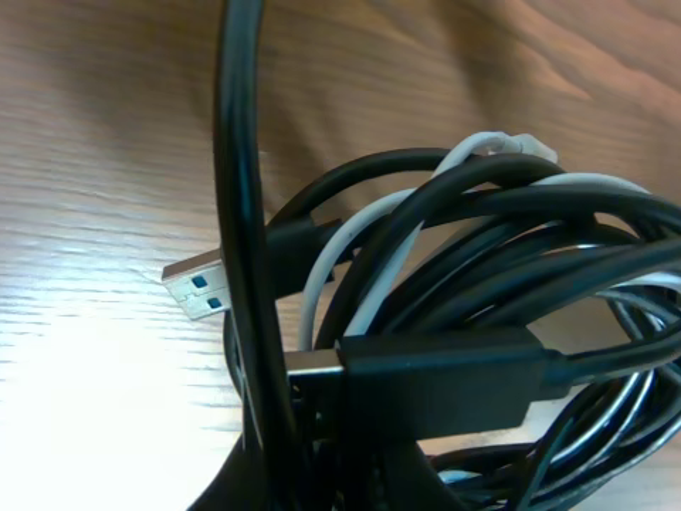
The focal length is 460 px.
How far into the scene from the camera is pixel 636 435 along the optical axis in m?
0.13

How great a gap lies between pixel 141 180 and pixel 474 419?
13.3 cm

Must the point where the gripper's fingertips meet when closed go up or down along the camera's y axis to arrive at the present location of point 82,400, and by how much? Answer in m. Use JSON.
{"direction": "down", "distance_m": 0.022}

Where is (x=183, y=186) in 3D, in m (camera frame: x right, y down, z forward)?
(-0.057, -0.025, 0.165)

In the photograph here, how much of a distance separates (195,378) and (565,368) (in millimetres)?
145

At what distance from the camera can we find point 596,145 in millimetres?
241

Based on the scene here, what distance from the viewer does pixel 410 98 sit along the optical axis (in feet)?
0.63

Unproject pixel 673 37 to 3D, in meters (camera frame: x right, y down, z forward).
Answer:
(0.171, -0.112, 0.241)

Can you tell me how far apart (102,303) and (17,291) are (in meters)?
0.03

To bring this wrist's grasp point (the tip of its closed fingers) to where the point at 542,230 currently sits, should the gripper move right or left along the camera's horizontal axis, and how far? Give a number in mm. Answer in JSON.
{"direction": "right", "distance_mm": 50}

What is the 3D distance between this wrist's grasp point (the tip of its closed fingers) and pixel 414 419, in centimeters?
2.4

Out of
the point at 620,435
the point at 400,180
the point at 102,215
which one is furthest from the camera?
the point at 400,180

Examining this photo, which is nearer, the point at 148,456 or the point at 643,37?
the point at 148,456

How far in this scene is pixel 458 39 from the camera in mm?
193

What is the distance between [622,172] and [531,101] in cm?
7.9

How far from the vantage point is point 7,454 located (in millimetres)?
166

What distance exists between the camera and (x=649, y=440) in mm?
136

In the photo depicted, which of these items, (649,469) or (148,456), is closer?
(148,456)

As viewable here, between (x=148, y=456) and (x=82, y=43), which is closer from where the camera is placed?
(x=82, y=43)

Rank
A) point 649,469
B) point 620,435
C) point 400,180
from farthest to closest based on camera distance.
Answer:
point 649,469
point 400,180
point 620,435

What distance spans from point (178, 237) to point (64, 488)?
0.365ft

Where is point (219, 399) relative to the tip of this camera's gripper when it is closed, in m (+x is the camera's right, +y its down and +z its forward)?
(-0.048, 0.028, 0.100)

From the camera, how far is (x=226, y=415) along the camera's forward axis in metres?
0.20

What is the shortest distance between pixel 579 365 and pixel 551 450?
5.0cm

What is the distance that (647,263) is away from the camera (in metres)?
0.09

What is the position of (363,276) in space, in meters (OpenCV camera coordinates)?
(0.005, 0.004, 0.090)

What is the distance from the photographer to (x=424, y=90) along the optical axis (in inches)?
7.60
